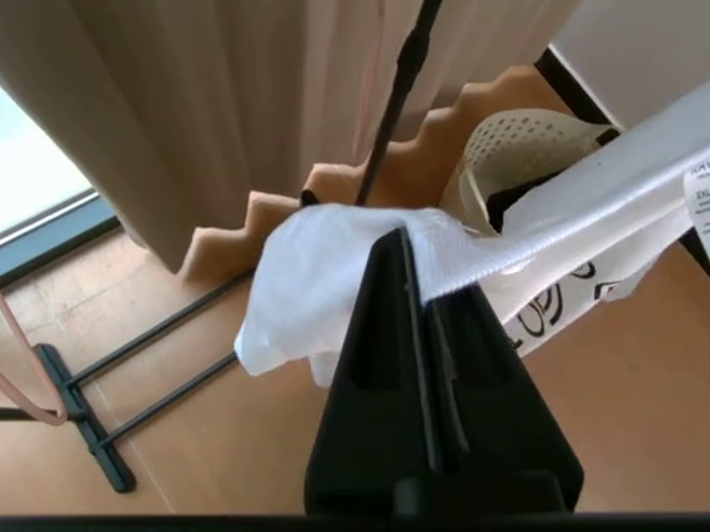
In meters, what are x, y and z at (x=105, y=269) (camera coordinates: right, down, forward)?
(-0.637, 0.010, 1.256)

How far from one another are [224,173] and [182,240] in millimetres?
254

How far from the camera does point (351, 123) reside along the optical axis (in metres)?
1.230

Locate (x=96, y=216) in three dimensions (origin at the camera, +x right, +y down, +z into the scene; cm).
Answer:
(-64.4, -12.4, 122.5)

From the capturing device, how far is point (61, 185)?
1177mm

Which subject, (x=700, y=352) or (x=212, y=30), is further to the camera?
(x=700, y=352)

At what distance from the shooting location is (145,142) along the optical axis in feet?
2.770

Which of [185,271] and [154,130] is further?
[185,271]

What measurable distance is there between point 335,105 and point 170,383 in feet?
2.595

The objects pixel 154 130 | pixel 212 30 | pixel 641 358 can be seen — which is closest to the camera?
pixel 212 30

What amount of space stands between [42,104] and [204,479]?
0.905 metres

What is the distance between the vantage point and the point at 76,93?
0.630 m

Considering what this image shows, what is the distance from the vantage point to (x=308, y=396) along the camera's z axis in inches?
49.32

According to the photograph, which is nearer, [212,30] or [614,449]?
[212,30]

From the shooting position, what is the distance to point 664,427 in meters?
1.363

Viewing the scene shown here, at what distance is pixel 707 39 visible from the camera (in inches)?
47.02

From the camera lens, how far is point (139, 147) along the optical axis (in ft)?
2.718

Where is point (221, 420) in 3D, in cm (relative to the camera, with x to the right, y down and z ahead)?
(-33.1, 38.3, 120.4)

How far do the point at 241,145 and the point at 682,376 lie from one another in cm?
143.7

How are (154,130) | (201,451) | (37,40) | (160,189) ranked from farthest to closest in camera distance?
(201,451) > (160,189) > (154,130) > (37,40)

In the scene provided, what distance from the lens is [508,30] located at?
130.6 centimetres

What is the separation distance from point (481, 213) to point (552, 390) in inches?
24.30

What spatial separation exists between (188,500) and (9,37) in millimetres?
1010
